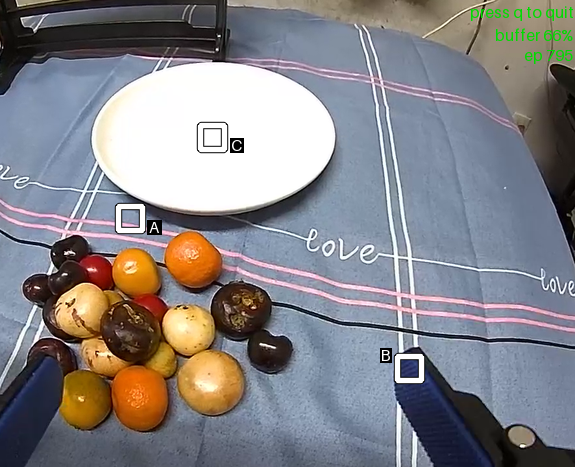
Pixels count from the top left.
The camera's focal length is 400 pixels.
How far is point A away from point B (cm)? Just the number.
30.9
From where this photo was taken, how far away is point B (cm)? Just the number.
10.4
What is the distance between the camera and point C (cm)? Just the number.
42.4
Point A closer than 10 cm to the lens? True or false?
false
